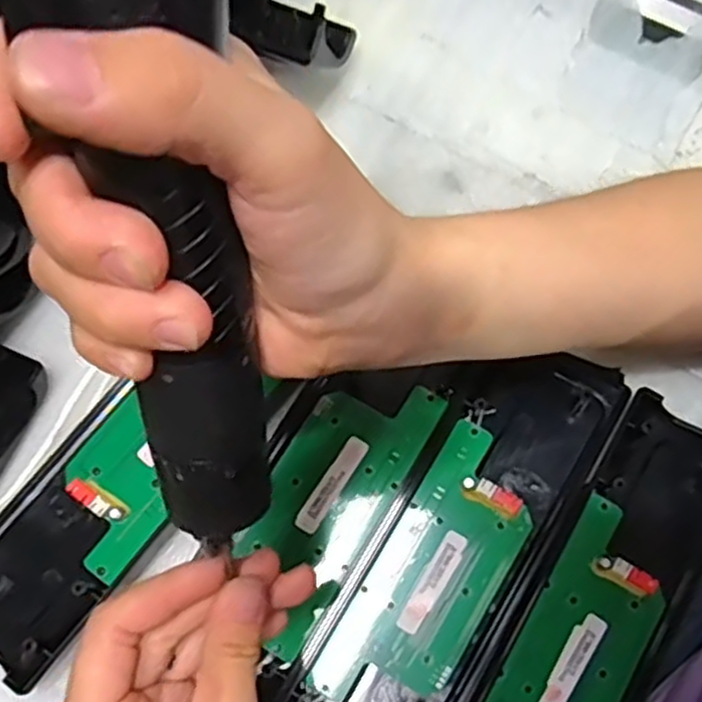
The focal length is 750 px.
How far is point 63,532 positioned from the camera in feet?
1.152

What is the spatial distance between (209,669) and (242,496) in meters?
0.072

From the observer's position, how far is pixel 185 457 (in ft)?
0.707

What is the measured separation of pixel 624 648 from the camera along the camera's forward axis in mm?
314

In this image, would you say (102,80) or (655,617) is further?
(655,617)

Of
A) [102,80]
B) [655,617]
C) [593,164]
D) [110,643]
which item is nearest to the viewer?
[102,80]

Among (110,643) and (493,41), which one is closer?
(110,643)

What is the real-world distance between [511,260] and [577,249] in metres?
0.035

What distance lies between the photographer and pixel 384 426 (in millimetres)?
354

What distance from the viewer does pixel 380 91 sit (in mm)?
430

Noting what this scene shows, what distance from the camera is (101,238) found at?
173 mm

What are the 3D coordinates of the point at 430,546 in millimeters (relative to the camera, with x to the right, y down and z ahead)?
(36, 89, 333)

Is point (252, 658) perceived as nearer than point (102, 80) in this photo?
No

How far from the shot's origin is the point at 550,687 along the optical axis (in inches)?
12.17

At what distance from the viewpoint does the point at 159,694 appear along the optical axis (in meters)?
0.259

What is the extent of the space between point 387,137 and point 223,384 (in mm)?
248

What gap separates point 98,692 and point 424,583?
146 millimetres

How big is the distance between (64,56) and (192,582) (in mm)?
168

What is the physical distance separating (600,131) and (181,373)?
303 millimetres

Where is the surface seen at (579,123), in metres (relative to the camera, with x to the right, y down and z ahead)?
(0.123, -0.121, 0.412)

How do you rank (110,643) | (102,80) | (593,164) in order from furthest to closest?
(593,164) → (110,643) → (102,80)

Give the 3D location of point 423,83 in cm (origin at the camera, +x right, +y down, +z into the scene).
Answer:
(4.1, -14.4, 42.9)

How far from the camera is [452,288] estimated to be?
0.218 metres
